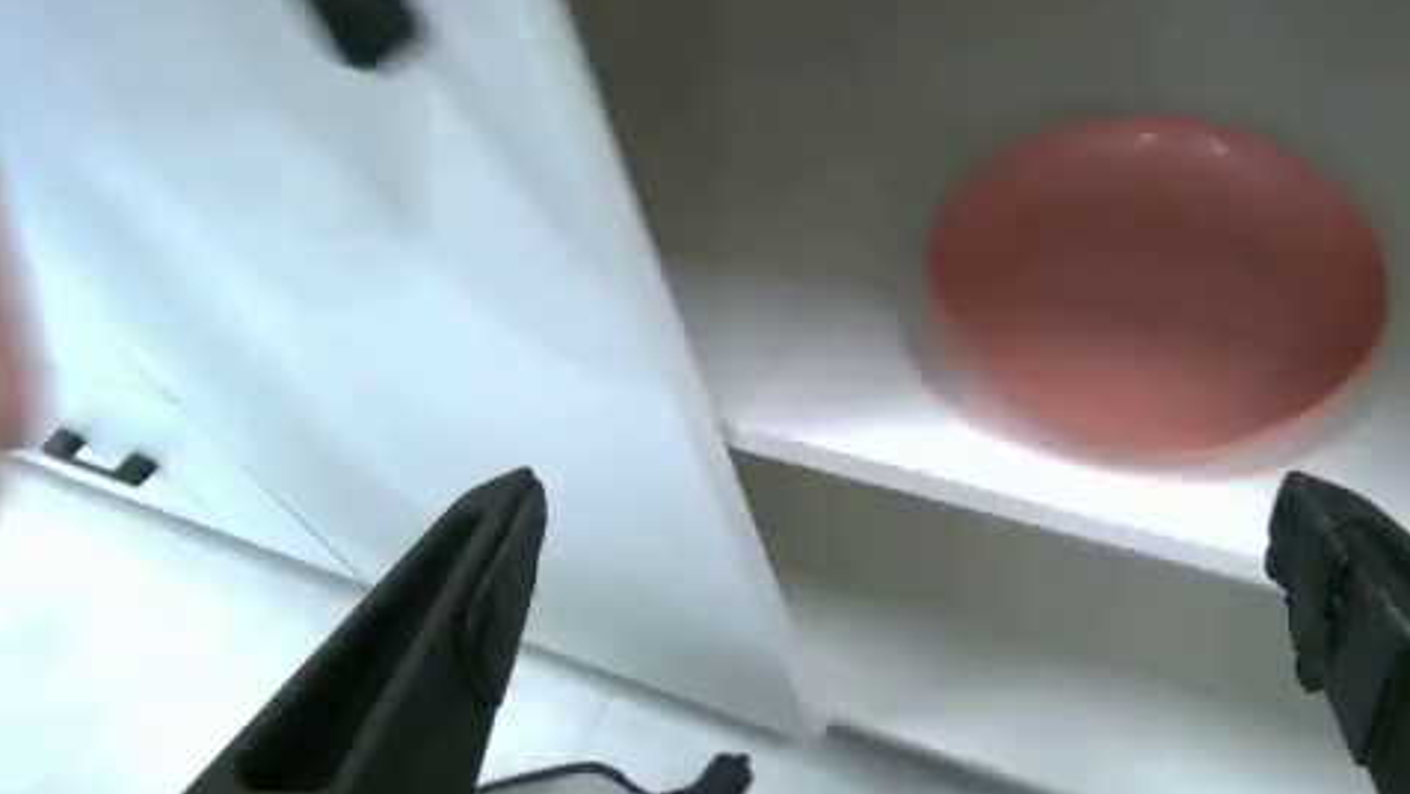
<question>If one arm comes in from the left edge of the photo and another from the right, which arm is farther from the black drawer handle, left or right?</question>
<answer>right</answer>
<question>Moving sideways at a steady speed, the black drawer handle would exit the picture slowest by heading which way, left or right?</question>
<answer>right</answer>
